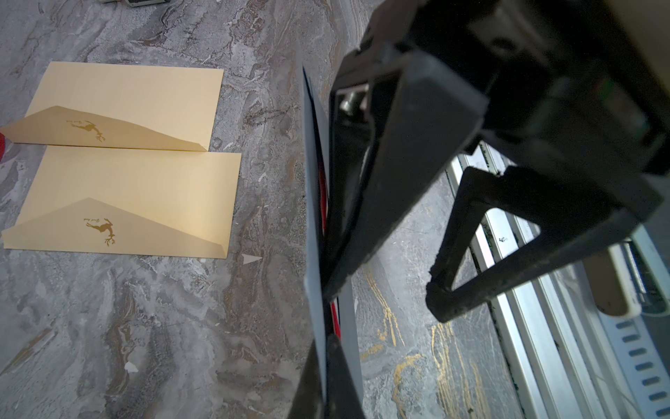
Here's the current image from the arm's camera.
What is the depth value of point column 212, row 176? I need it in inches.
10

Can you tell how far point column 549, row 357 is from the camera? I need it in inches.
8

Quick one: depth of point column 255, row 33? I need it in inches.
12

point column 120, row 13 vs point column 423, row 243, which is further away
point column 120, row 13

Does the gap between the lens and point column 404, row 215 exceed 2 in?
yes

Compute the depth of point column 349, row 262 in camera coordinates. I need it in inches.
3

